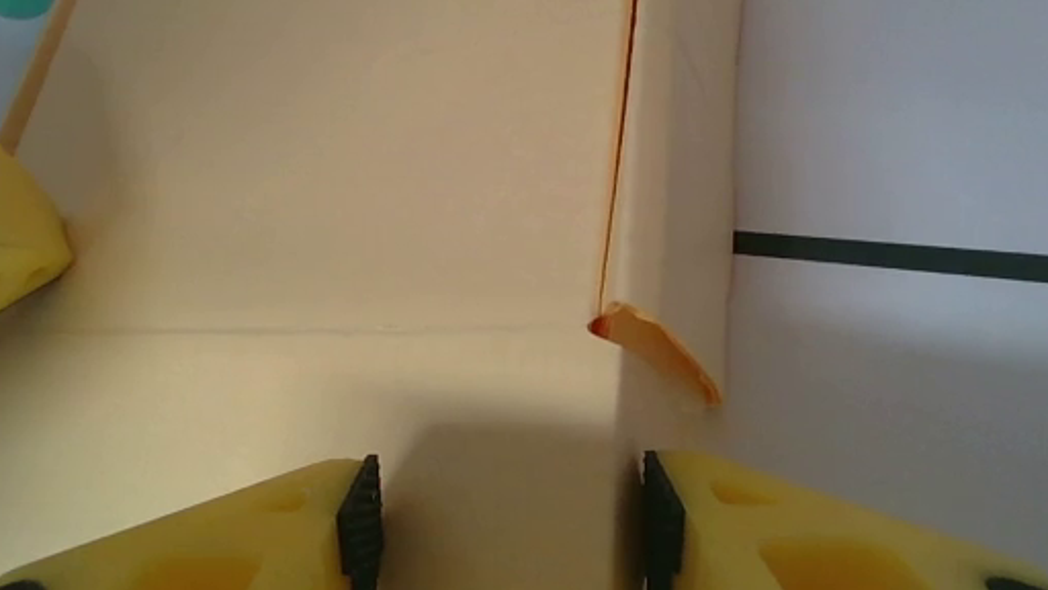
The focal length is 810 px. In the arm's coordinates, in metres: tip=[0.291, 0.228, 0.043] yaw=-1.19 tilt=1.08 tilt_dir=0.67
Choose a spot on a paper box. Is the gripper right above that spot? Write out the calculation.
Paper box: at (373, 119)
Spot straight below the gripper: (512, 500)
Offset right in the image ≈ -0.023 m
Offset up in the image ≈ 0.062 m
Image right, in the arm's axes = (cos(yaw), sin(yaw)) = (cos(-1.19), sin(-1.19)) = (0.372, -0.928)
Image up, in the arm's axes = (-sin(yaw), cos(yaw)) = (0.928, 0.372)
Move = offset right · image right + offset up · image up = -0.023 · (0.372, -0.928) + 0.062 · (0.928, 0.372) = (0.049, 0.044) m
Target = tip + move = (0.291, 0.228) + (0.049, 0.044) = (0.340, 0.272) m
Length of the move = √(0.049² + 0.044²) = 0.066 m
Lined up (within 0.02 m)? 0.066 ≥ 0.02, so no
